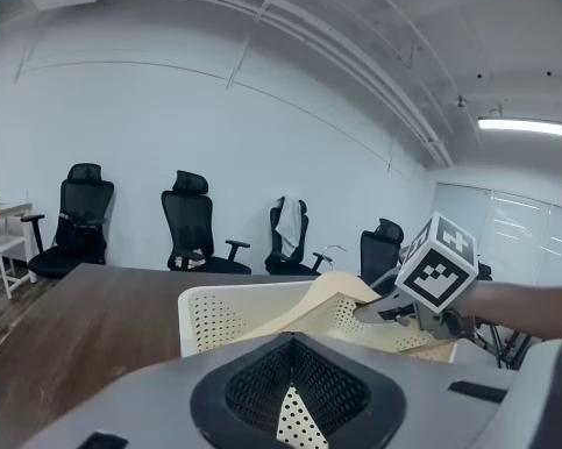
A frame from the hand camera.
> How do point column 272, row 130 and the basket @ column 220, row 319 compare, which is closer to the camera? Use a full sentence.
In this photo, of point column 272, row 130 and the basket @ column 220, row 319, the one closer to the camera is the basket @ column 220, row 319.
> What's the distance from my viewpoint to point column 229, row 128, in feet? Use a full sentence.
Looking through the camera, point column 229, row 128 is about 5.1 ft away.
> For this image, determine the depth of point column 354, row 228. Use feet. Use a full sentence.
Seen from the camera, point column 354, row 228 lies at a depth of 7.7 ft.
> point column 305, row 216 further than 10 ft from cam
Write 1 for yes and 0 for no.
0
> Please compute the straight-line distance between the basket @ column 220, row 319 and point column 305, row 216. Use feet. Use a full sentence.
The direct distance between the basket @ column 220, row 319 and point column 305, row 216 works out to 5.8 ft.
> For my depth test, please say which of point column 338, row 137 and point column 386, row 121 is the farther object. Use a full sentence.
Depth comparison of point column 338, row 137 and point column 386, row 121: the farther is point column 386, row 121.
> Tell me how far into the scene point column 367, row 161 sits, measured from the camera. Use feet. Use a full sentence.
Point column 367, row 161 has a depth from the camera of 7.4 ft.
